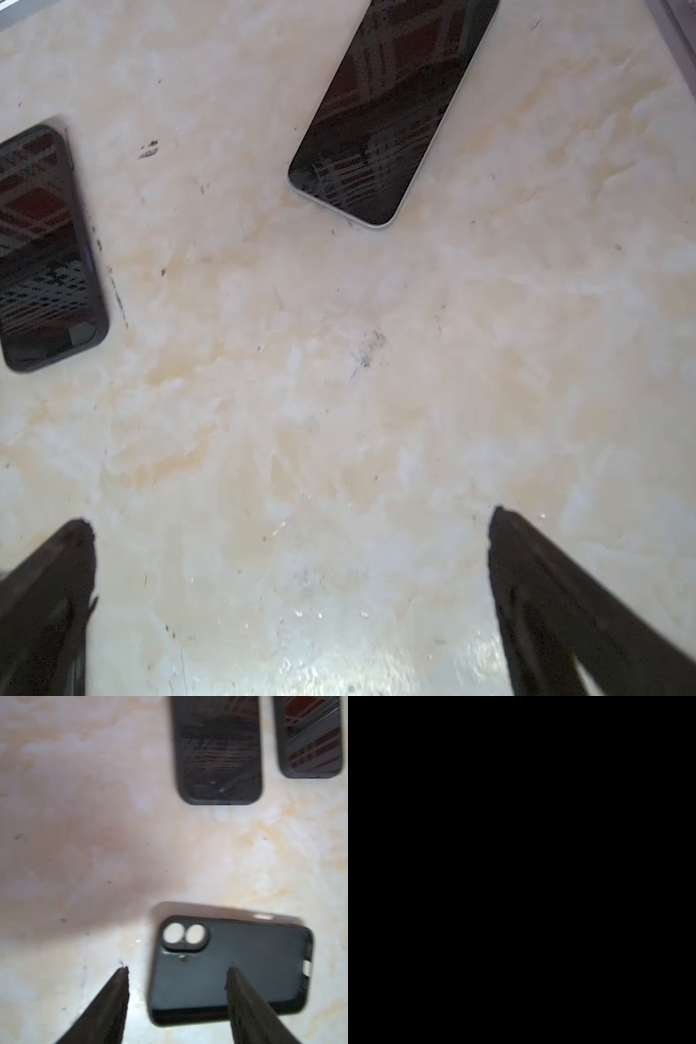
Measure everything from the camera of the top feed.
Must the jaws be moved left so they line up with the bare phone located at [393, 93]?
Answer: No
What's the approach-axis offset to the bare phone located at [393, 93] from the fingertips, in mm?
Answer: 214
